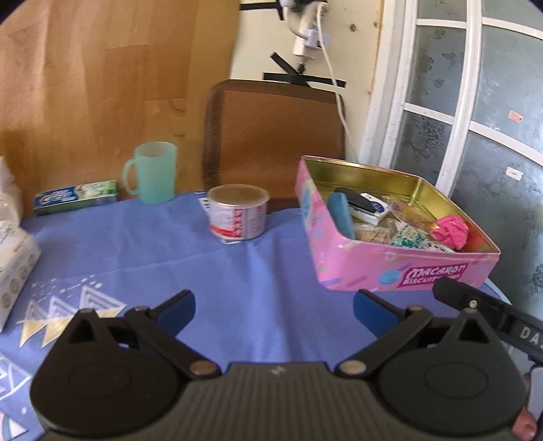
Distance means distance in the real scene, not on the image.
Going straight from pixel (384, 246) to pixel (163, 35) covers 21.0 inches.
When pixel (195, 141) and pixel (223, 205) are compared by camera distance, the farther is pixel (195, 141).
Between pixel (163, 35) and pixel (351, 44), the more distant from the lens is pixel (351, 44).
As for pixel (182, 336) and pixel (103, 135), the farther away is pixel (103, 135).
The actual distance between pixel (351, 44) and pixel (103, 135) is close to 25.5 inches.
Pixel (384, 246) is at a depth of 10.0 inches.
